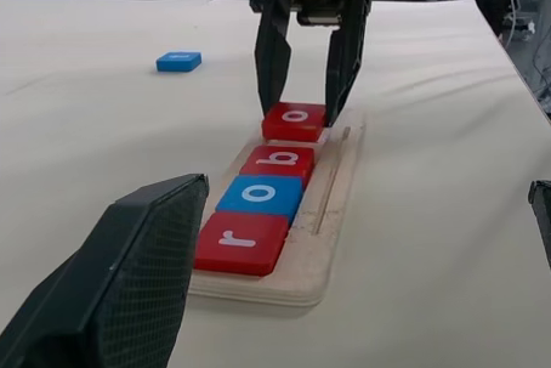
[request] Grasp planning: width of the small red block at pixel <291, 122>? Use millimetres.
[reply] 31 mm
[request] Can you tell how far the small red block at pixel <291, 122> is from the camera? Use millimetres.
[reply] 244 mm
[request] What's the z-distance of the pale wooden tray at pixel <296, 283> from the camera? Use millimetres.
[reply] 159 mm
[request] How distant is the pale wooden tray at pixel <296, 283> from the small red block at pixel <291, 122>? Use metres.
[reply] 0.105 m
